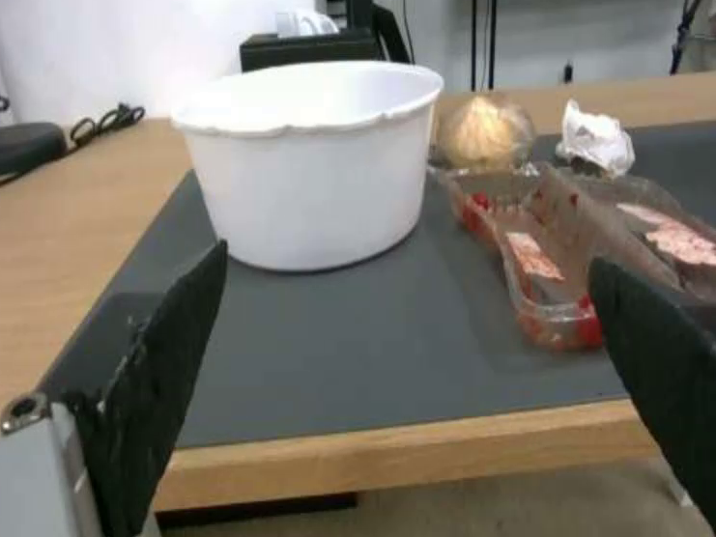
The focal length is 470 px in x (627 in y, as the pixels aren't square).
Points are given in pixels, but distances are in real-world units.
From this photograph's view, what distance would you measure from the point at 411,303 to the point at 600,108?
0.53 metres

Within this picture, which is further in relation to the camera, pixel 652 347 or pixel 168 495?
pixel 168 495

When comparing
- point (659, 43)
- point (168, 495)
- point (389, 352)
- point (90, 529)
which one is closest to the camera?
point (90, 529)

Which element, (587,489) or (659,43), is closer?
(587,489)

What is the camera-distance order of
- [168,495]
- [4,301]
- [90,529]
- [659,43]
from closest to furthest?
1. [90,529]
2. [168,495]
3. [4,301]
4. [659,43]

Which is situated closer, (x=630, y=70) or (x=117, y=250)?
(x=117, y=250)

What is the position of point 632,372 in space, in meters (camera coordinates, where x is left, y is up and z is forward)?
(-0.063, -0.018, 0.105)

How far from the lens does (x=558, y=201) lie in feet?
1.25

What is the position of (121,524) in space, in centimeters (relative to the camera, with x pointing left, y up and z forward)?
(4.1, -3.3, 8.1)

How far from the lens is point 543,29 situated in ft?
9.49

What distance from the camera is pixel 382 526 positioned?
3.717 ft

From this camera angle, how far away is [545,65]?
2.96 m

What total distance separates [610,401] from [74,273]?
40.4cm

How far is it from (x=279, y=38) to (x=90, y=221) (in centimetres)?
36.1

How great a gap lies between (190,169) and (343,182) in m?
0.33

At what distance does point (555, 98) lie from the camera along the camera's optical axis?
0.77 m

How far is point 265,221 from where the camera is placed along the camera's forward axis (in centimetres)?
34.5

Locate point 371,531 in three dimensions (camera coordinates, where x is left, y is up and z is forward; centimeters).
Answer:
(-3.5, -47.8, 112.7)

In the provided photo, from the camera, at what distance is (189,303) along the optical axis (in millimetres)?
107

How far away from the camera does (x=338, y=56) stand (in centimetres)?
70.8

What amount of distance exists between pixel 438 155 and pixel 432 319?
0.768 ft

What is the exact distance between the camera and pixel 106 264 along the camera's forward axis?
0.40m

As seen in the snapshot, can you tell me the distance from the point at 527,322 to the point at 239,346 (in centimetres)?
17.7
